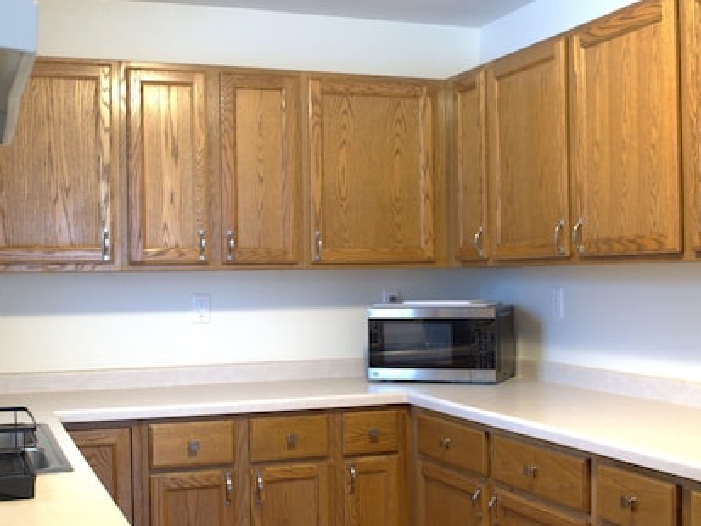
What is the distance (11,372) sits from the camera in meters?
3.82

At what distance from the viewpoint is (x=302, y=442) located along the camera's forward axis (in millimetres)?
3510

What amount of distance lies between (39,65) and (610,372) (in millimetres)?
2224

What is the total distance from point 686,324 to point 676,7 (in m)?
1.01

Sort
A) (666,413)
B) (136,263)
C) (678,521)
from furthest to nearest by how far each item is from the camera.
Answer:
(136,263)
(666,413)
(678,521)

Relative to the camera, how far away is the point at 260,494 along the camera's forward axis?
3.47 meters

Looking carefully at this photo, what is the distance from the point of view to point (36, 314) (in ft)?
12.7

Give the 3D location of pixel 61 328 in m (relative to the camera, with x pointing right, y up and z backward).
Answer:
(-1.09, -0.25, -3.89)

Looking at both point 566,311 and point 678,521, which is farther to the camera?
point 566,311

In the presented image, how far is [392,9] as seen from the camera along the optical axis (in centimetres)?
410

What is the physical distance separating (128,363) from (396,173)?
1.27m

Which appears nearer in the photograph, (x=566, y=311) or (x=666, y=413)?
(x=666, y=413)

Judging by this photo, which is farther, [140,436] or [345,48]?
[345,48]

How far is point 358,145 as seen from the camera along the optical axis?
153 inches

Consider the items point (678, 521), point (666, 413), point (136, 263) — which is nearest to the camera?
point (678, 521)

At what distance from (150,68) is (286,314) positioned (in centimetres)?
112

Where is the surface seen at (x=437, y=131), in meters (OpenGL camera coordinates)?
(0.34, 0.51, -3.97)

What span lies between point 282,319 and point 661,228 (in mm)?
1838

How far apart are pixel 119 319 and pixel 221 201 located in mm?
661

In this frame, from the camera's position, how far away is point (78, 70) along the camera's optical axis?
3581 mm

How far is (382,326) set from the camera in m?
3.88

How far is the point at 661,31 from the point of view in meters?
2.75

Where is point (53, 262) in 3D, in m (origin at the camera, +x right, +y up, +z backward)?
(-1.02, 0.00, -3.55)
